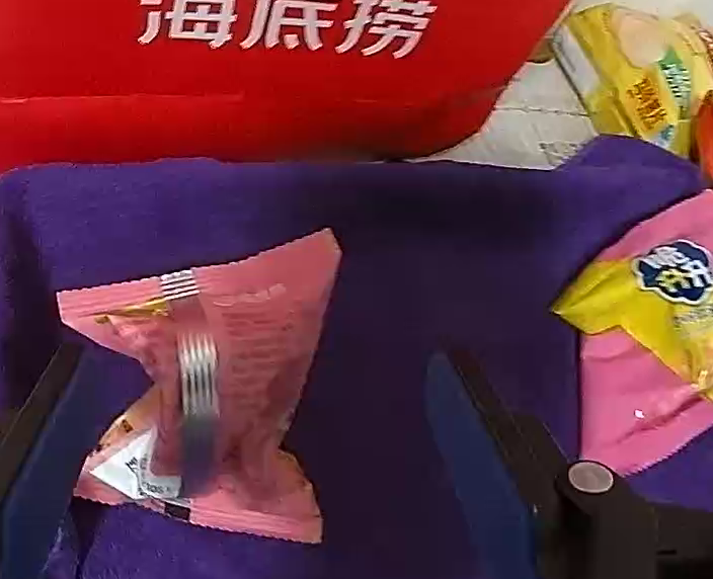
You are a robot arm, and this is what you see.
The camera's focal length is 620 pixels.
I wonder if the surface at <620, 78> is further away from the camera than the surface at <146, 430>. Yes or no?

yes

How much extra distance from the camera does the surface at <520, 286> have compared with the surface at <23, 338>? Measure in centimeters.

Something like 9.7 centimetres.

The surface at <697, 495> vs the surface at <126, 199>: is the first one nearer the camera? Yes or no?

no

